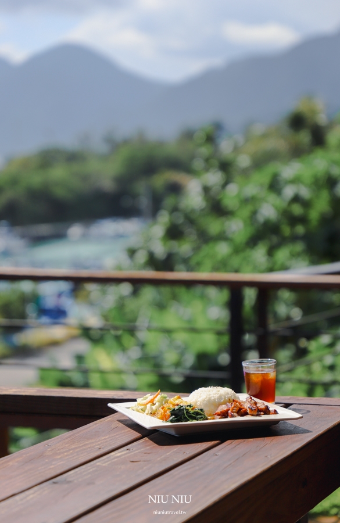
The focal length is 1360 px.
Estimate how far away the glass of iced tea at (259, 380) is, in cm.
283.6
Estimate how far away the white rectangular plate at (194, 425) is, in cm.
264.2
